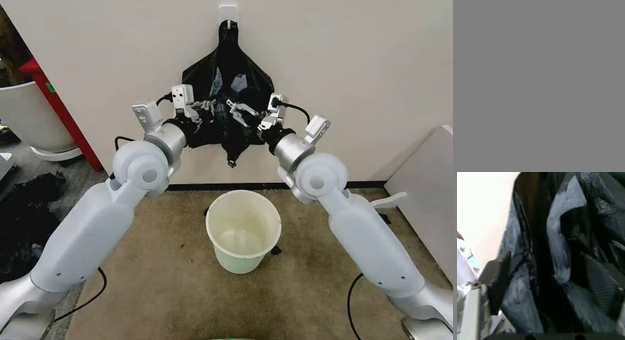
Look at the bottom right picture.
From this vantage point, how far off is the spot at (466, 236)?
Options: 21.4 inches | 14.5 inches
21.4 inches
From this vantage point, how far off is the spot at (483, 201)?
Options: 32.9 inches | 15.0 inches | 3.1 inches | 6.8 inches
15.0 inches
From this vantage point, how far off is the spot at (491, 237)?
Options: 27.1 inches | 17.4 inches
17.4 inches
From this vantage point, how far off is the spot at (492, 193)?
Options: 9.6 inches | 6.8 inches | 19.1 inches | 13.5 inches
13.5 inches
From this vantage point, how far off is the spot at (486, 198)?
Options: 4.3 inches | 7.9 inches | 14.5 inches
14.5 inches
